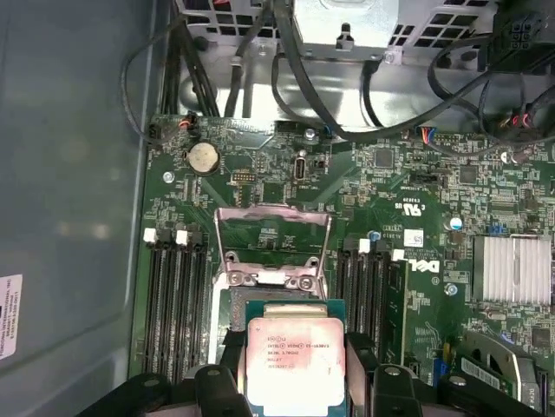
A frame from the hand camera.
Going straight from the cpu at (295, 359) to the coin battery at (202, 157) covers 14.2cm.
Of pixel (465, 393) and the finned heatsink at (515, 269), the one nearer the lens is pixel (465, 393).
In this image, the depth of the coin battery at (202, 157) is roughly 23.1cm.
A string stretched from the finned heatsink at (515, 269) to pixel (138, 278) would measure 25.0cm.
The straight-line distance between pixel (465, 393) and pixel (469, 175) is 17.5cm.
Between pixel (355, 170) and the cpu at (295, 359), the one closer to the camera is the cpu at (295, 359).
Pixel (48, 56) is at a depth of 13.7cm.
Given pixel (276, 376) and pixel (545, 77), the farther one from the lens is pixel (545, 77).
